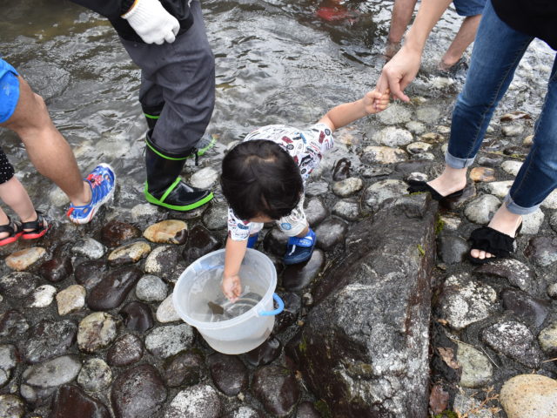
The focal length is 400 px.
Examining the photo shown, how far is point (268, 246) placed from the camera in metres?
2.55

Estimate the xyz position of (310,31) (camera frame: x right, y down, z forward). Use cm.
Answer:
(38, -214, 480)

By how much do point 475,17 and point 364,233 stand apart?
116 inches

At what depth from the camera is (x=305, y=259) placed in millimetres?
2371

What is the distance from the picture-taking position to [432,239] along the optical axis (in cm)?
224

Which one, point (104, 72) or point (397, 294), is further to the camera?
point (104, 72)

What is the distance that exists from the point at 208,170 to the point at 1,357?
1766 mm

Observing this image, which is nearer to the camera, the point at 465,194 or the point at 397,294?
the point at 397,294

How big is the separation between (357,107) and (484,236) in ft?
3.36

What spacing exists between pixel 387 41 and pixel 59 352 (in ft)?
14.5

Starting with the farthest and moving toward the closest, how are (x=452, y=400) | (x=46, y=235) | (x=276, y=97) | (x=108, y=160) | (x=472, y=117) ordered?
1. (x=276, y=97)
2. (x=108, y=160)
3. (x=46, y=235)
4. (x=472, y=117)
5. (x=452, y=400)

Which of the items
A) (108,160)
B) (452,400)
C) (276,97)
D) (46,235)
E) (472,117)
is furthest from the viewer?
(276,97)

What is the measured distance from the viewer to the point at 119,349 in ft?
6.70

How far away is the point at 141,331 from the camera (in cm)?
214

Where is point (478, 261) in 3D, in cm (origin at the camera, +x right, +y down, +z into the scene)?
(112, 30, 224)

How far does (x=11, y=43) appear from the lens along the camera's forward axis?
4.58 meters

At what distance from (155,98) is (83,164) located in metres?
0.95

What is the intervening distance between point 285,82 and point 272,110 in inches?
19.7

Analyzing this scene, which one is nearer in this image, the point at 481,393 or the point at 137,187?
the point at 481,393

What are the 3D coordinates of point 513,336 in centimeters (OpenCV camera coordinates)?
(114, 62, 193)

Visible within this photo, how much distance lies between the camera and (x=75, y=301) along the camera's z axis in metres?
2.27

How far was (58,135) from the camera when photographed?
234 centimetres

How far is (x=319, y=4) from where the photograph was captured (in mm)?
5281
